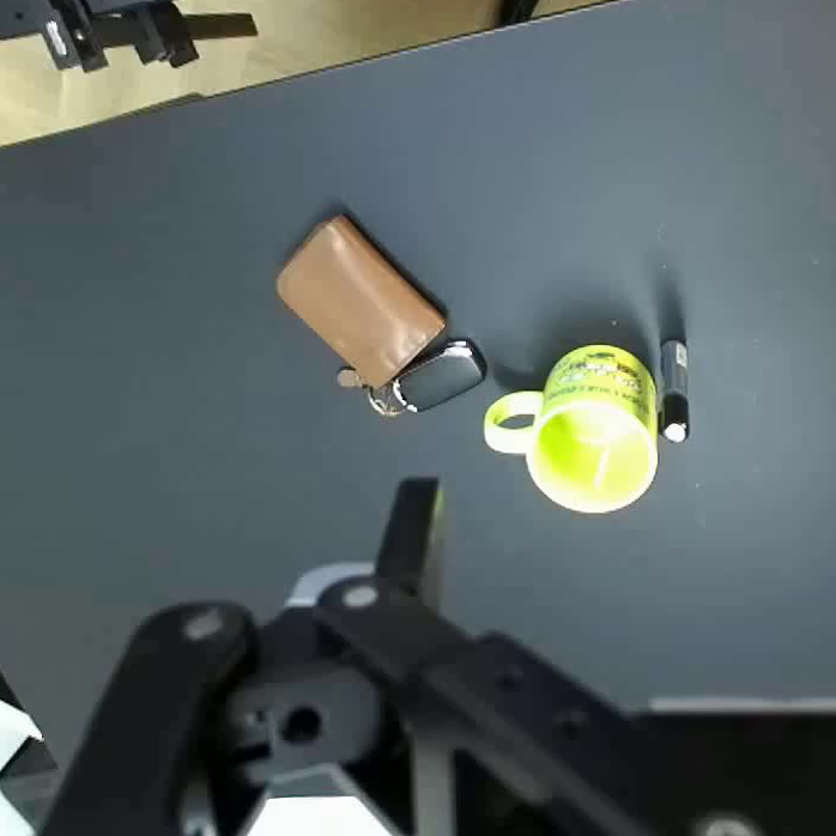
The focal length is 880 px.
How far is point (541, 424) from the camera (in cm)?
58.4
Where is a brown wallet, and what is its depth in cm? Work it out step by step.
Position in the image: (346, 289)
Endpoints: (302, 246), (412, 357)
Apparent size = √((412 - 302)² + (357 - 246)²) = 156 px
True size ≈ 11.1 cm
Distance = focal length · true size / apparent size = 880 · 11.1 / 156 = 62.6 cm
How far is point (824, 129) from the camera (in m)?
0.562
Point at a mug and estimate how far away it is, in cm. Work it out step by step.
Position in the image: (586, 444)
Endpoints: (548, 377), (631, 502)
Apparent size = √((631 - 548)² + (502 - 377)²) = 150 px
True size ≈ 10.5 cm
Distance = focal length · true size / apparent size = 880 · 10.5 / 150 = 61.6 cm
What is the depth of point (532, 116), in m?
0.583
